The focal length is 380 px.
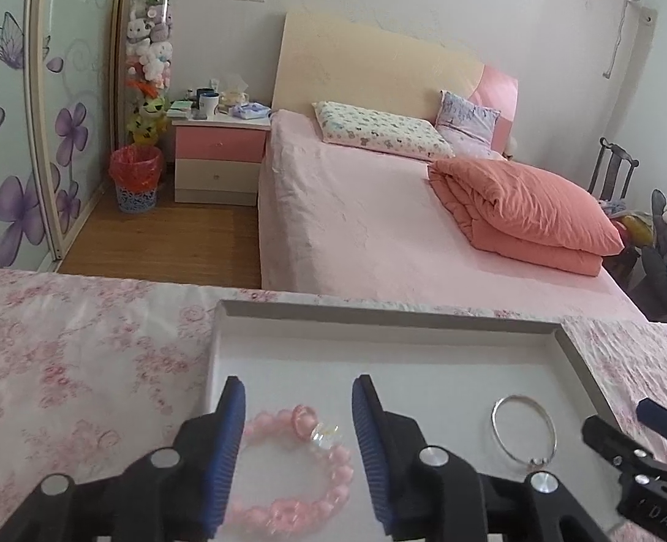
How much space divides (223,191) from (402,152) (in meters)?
0.887

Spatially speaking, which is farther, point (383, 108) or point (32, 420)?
point (383, 108)

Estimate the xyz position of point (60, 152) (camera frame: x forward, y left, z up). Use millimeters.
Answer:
(1158, 1071, 501)

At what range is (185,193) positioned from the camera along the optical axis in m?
1.758

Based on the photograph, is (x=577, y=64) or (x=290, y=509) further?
(x=577, y=64)

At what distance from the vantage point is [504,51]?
189.8 cm

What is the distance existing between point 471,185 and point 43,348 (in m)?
1.275

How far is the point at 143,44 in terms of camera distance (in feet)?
4.523

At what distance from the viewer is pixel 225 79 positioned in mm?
1772

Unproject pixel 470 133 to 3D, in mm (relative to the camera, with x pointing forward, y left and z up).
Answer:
(1975, -796, 794)

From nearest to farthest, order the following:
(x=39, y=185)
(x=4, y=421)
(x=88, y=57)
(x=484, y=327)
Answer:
1. (x=4, y=421)
2. (x=484, y=327)
3. (x=39, y=185)
4. (x=88, y=57)

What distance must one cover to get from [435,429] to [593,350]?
0.276m

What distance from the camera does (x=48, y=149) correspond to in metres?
1.049

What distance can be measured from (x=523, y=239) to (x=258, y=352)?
3.618 feet

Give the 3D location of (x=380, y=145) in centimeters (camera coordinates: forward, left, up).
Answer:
(164.1, -22.0, 57.1)

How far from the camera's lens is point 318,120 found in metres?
1.719

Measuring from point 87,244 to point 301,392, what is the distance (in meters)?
1.573

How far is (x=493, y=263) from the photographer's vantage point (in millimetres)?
1125

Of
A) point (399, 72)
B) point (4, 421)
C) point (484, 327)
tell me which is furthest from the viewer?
point (399, 72)

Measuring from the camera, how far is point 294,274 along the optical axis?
3.008 feet

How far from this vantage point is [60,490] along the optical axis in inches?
2.07

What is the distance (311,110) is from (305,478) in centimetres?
195.5
